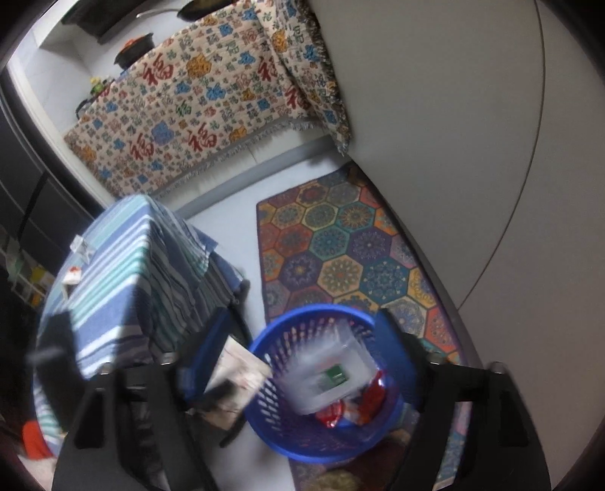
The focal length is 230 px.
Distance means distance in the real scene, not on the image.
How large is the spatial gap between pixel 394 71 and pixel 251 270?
67.4 cm

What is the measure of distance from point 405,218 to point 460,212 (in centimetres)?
24.5

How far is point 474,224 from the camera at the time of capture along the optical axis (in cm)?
23.6

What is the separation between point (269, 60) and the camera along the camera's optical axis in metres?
0.594

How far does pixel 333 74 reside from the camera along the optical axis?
45.4 cm

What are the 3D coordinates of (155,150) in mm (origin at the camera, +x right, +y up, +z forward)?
(-579, 390, 724)

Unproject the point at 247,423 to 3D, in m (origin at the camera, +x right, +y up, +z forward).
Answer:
(-0.136, -0.441, 0.449)

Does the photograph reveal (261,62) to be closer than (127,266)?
No

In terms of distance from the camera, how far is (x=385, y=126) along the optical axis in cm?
37.1

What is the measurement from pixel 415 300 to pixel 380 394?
10.18 inches

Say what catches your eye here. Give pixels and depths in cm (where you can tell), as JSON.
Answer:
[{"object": "round blue perforated plastic basket", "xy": [269, 434], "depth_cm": 25.5}, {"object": "clear plastic container", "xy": [329, 374]}]

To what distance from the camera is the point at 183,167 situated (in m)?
0.822

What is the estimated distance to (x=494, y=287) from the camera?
0.228 metres

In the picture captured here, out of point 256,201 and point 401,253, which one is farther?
point 256,201

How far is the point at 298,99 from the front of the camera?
26.54 inches

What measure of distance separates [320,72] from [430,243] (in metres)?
0.484

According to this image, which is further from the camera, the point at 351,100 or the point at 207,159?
the point at 207,159

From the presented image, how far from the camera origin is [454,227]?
0.296 m
